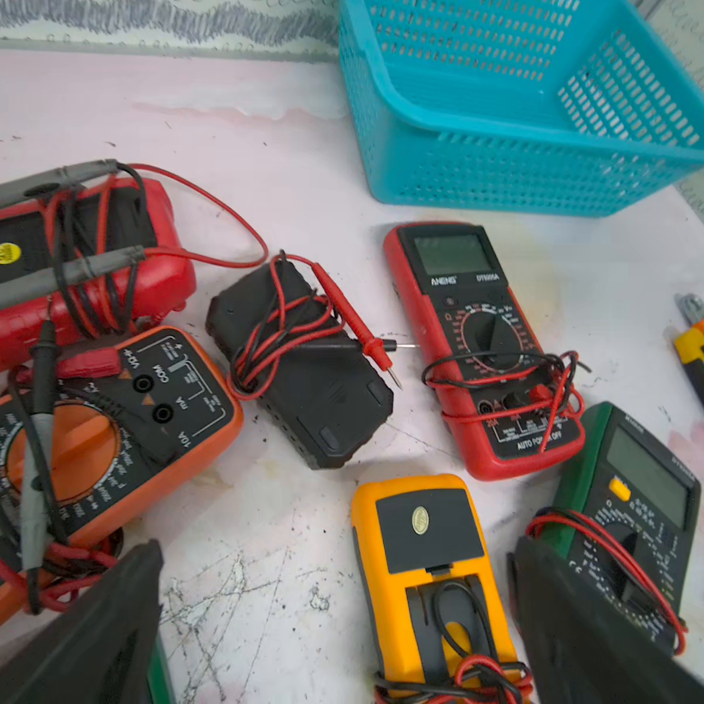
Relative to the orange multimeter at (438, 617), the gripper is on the left.
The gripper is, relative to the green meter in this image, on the left.
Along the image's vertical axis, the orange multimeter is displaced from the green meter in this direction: down.
